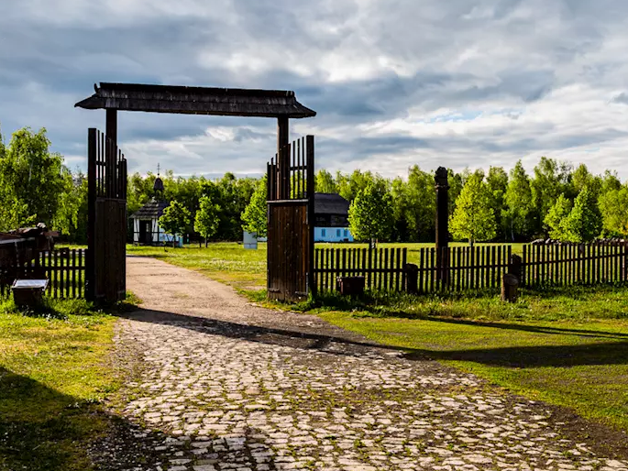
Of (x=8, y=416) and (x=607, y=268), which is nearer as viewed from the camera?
(x=8, y=416)

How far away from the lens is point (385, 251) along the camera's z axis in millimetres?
17990

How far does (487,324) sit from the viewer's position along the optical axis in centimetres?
1455

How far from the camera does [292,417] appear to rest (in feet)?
24.1

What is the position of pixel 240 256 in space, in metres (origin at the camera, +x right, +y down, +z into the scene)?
(-4.68, 1.30, 48.81)

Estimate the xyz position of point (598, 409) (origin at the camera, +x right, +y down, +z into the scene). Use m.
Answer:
(2.93, 1.79, 7.69)

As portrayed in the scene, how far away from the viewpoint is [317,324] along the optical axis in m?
14.3

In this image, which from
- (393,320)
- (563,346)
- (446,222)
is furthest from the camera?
(446,222)

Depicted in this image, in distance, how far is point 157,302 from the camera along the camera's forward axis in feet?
60.2

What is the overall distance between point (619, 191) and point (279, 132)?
62623 mm

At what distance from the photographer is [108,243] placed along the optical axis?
16.7 m

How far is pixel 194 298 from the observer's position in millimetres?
19392

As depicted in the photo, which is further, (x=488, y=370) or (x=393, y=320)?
(x=393, y=320)

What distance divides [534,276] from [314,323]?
28.3 ft

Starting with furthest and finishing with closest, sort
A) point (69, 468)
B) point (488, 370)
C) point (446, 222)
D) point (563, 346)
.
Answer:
1. point (446, 222)
2. point (563, 346)
3. point (488, 370)
4. point (69, 468)

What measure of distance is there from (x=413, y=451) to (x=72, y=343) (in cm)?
738

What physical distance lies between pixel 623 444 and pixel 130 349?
7.42 meters

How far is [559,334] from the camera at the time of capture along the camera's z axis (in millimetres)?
13319

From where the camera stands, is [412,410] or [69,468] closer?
[69,468]

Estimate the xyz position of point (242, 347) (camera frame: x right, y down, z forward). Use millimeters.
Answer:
(-1080, 1708, 11629)

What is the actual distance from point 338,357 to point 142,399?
3.36 m

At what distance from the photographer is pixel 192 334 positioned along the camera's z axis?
1301 cm

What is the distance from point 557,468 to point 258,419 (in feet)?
9.29
